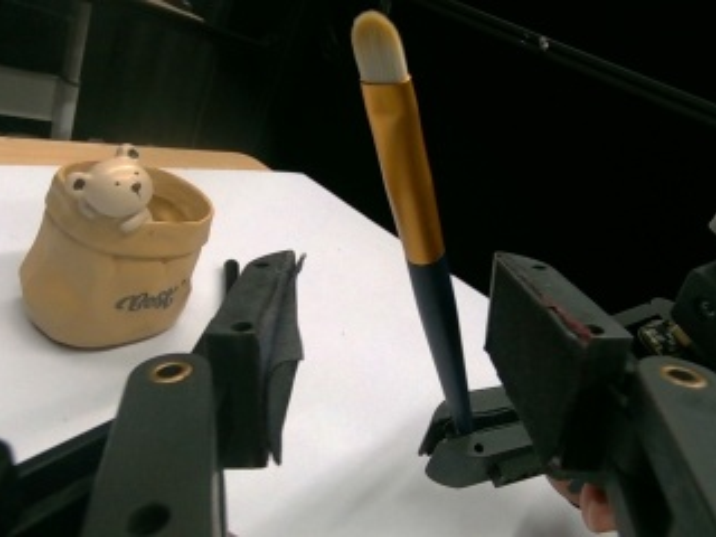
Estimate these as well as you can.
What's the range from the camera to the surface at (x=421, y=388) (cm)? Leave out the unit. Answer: 34.4
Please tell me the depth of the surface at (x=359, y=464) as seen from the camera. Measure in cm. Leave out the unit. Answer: 25.9
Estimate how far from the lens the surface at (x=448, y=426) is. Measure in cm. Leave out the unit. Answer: 15.5
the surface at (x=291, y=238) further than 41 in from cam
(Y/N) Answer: N
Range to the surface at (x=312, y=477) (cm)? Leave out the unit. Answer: 23.8
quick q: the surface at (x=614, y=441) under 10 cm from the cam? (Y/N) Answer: Y
